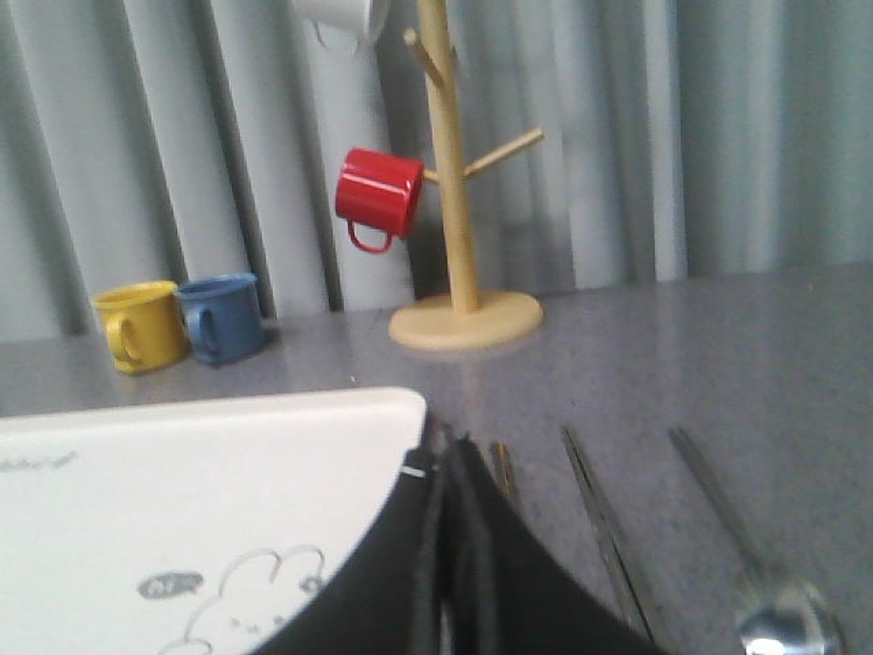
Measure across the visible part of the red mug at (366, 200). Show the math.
True size ≈ 7.1 cm
Opposite edges: (336, 194), (413, 211)
Size in pixels = √((413 - 336)² + (211 - 194)²) = 79 px
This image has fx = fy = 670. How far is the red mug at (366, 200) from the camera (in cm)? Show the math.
Distance from the camera = focal length · true size / size in pixels = 670 · 7.1 / 79 = 60.2 cm
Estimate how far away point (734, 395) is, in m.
0.44
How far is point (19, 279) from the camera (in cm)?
76.9
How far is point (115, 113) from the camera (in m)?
0.71
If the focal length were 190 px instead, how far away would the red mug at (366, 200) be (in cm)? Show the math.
Distance from the camera = focal length · true size / size in pixels = 190 · 7.1 / 79 = 17.1 cm
